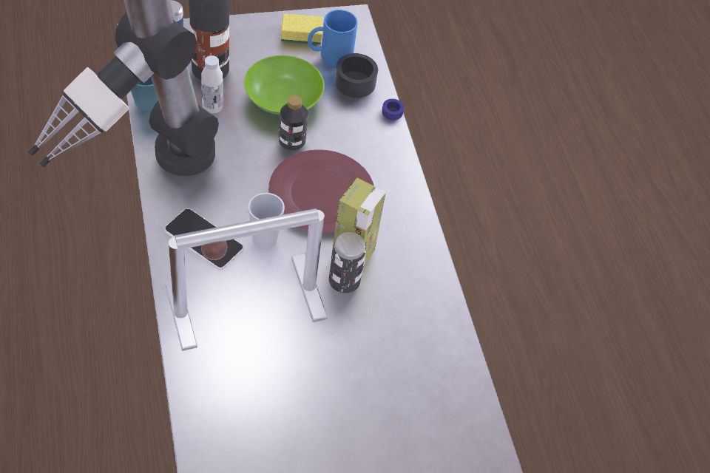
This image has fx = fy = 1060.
From where the picture was taken, the bowl at (282, 82) is about 249 cm away.
The direct distance between the plate at (316, 182) and the point at (589, 403) works out to 124 cm.
In camera coordinates, the bottle at (293, 124) has a depth of 231 cm.
Measured from the camera, the jar at (347, 262) is 207 cm away.
Measured in 3D, the distance from the bowl at (282, 82) to the jar at (347, 262) is 61 cm.
The point at (104, 86) and the plate at (316, 182) differ in depth, and the closer of them is the point at (104, 86).
For the point at (589, 403) versus the point at (310, 0), the deeper object is the point at (310, 0).
The point at (185, 84) sits 210 cm from the camera.
